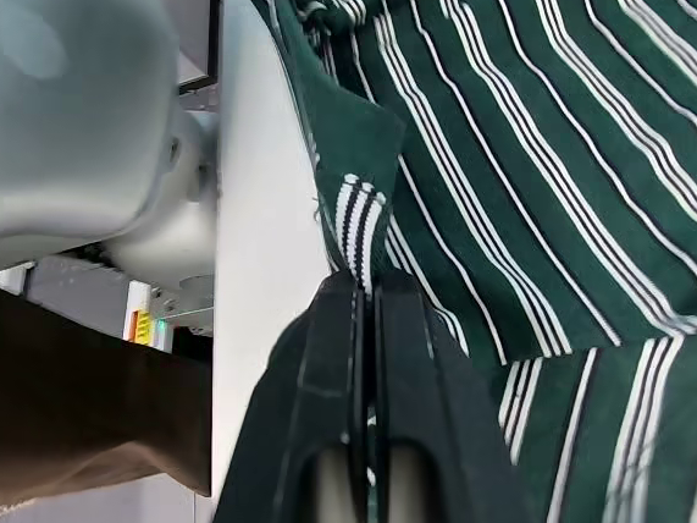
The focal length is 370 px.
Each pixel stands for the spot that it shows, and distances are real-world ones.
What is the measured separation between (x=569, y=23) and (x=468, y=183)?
9.4 centimetres

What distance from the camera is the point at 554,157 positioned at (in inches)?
6.26

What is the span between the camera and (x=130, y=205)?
167 millimetres

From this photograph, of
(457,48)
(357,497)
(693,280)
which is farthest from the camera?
(457,48)

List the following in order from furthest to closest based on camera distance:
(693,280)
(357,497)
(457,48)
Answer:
(457,48) > (693,280) > (357,497)

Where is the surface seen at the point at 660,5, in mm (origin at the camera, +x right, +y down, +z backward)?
(142, -117, -163)

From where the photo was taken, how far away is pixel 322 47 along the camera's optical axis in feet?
0.714

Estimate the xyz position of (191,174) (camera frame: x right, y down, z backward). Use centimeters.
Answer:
(-8.8, -4.9, -21.1)

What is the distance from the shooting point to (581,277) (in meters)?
0.140

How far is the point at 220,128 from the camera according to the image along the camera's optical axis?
0.772ft

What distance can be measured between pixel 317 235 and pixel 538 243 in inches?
3.92

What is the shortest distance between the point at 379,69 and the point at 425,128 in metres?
0.049

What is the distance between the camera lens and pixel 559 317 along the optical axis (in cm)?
13.7

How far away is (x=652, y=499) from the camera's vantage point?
0.379ft

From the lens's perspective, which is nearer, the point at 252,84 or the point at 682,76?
the point at 682,76

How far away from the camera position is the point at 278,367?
0.062 metres

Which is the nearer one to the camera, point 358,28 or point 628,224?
point 628,224

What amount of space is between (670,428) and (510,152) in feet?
0.394

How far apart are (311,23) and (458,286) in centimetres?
17.5

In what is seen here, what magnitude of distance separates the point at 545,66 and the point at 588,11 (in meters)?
0.034

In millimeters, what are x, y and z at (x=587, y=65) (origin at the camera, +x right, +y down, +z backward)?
(109, -89, -167)

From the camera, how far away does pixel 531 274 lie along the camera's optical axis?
145 mm

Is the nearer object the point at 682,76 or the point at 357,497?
the point at 357,497
